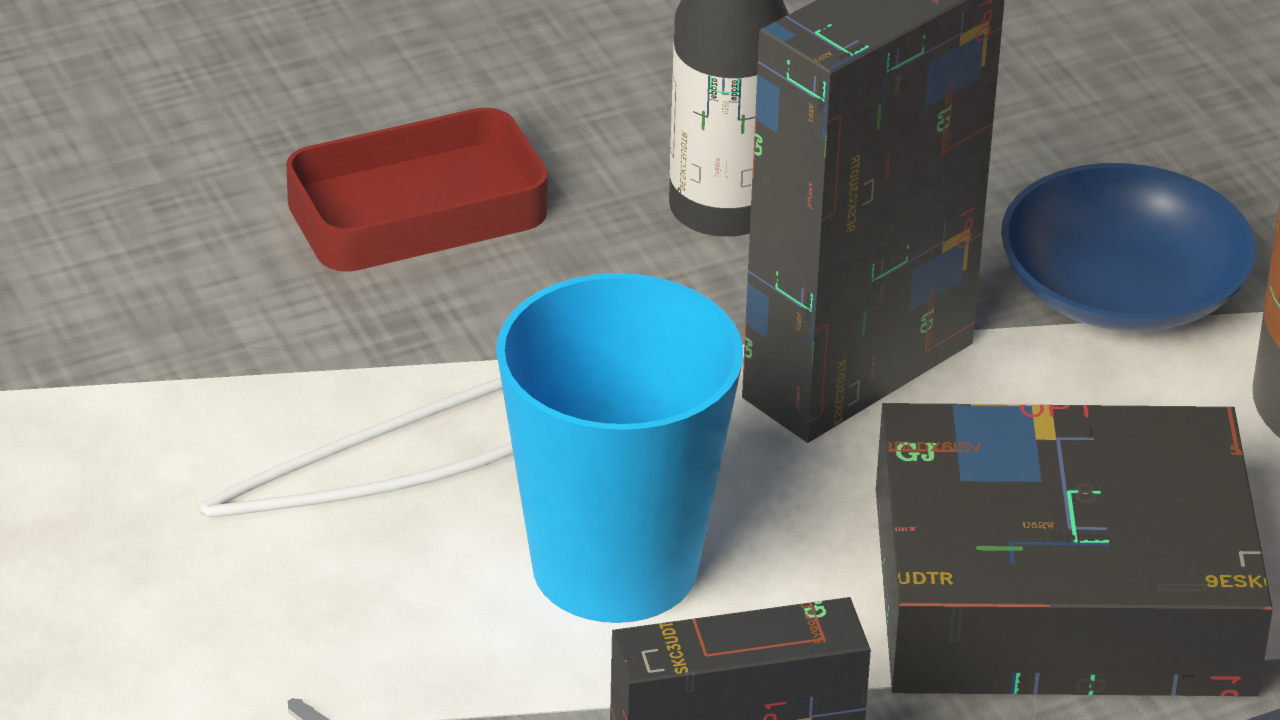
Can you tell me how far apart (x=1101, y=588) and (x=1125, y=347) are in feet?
0.657

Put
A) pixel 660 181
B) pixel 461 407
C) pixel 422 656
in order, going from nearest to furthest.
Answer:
pixel 422 656, pixel 461 407, pixel 660 181

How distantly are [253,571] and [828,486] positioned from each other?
22.4 centimetres

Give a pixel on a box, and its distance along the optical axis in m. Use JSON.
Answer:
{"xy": [1069, 551], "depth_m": 1.482}

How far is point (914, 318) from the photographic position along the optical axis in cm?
160.3

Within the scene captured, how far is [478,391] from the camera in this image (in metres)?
1.609

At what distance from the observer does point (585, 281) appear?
59.07 inches

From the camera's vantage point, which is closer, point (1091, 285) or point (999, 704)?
point (999, 704)

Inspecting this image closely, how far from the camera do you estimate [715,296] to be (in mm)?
1666

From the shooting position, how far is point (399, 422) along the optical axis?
1.593m

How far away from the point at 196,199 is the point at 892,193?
32.4 cm

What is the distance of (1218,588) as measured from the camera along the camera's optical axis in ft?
4.816

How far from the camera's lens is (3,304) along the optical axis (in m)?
1.652

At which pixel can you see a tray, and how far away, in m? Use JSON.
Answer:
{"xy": [416, 189], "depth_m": 1.713}

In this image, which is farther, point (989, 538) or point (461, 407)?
point (461, 407)

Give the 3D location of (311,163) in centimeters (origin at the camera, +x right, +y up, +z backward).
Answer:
(-13.8, 8.2, -170.8)

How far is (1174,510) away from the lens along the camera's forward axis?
4.922 ft

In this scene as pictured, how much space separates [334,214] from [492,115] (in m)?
0.083

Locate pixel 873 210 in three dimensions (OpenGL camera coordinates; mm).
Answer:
(88, 57, -1545)
